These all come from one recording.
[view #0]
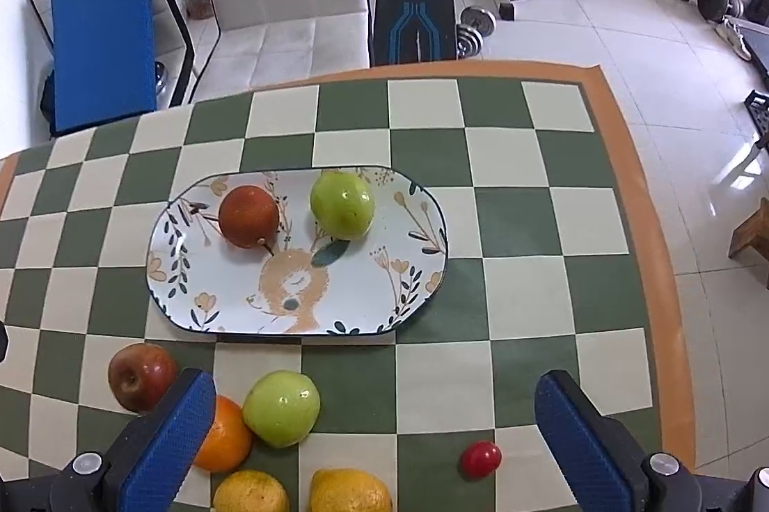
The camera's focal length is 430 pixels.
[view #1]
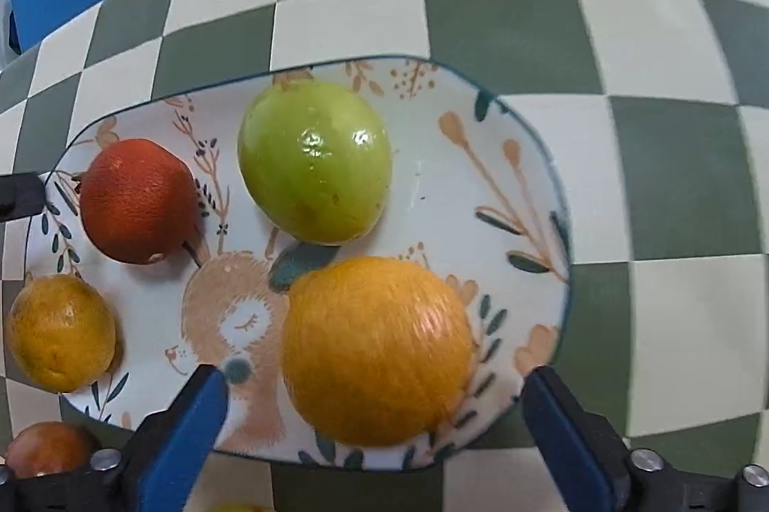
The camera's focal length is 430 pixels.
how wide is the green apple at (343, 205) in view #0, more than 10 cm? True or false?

False

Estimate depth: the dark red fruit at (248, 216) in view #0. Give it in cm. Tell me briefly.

Maybe 35.2 cm.

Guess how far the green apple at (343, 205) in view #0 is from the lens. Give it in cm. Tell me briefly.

Roughly 35.1 cm.

